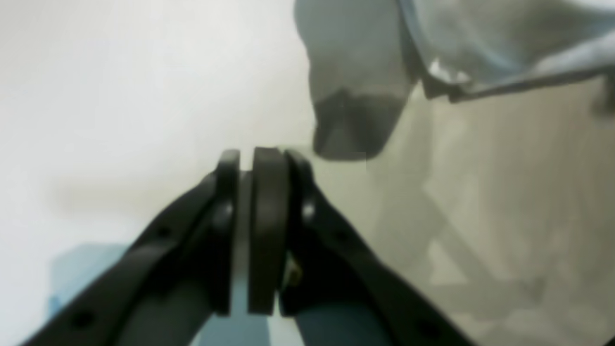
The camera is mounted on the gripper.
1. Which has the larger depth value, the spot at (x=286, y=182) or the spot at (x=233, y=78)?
spot at (x=233, y=78)
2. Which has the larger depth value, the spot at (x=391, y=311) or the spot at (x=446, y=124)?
spot at (x=446, y=124)
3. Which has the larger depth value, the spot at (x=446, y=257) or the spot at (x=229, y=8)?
spot at (x=446, y=257)
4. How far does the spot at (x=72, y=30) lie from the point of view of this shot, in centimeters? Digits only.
11.1
